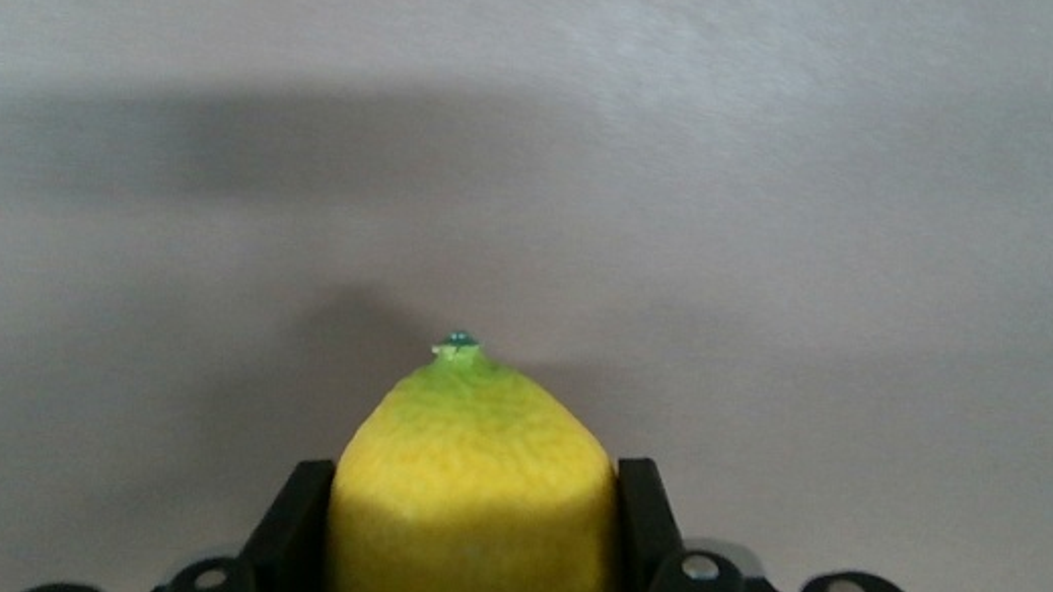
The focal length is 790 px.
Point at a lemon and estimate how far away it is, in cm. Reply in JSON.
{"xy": [471, 538], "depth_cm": 13.7}
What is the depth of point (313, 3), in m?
0.204
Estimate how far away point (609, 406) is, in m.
0.223
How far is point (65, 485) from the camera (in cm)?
22.1
